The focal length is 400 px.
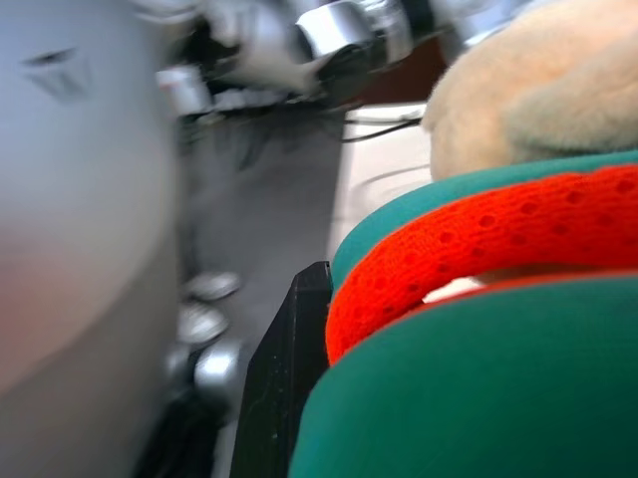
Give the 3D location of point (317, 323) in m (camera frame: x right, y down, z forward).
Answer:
(0.001, 0.014, 0.066)

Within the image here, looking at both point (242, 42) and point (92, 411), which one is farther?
point (242, 42)

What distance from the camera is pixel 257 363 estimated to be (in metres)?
0.07

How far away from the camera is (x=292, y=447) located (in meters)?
0.06

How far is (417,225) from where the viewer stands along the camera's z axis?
63 mm

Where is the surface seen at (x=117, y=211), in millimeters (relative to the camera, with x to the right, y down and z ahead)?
(-97, -13, 194)

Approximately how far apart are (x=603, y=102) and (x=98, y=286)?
0.20 meters

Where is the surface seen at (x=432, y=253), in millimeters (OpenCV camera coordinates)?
(19, 2, 63)

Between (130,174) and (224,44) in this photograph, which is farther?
(224,44)

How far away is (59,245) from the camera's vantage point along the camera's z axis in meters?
0.17

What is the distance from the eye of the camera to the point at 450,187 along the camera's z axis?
6.5 centimetres

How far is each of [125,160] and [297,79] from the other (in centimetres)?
18.0

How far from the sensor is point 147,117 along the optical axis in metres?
0.22

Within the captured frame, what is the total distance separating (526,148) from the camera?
8.5 cm

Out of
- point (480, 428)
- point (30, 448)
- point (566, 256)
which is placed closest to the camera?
point (480, 428)

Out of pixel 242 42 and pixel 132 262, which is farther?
pixel 242 42

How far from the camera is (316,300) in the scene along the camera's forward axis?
0.07m

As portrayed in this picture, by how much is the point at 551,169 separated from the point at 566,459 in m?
0.04

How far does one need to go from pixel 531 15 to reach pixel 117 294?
0.20 meters

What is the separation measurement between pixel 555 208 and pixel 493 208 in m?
0.01

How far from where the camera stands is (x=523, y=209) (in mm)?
62

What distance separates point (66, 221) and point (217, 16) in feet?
0.63

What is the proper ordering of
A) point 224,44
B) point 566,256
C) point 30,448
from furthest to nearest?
point 224,44
point 30,448
point 566,256
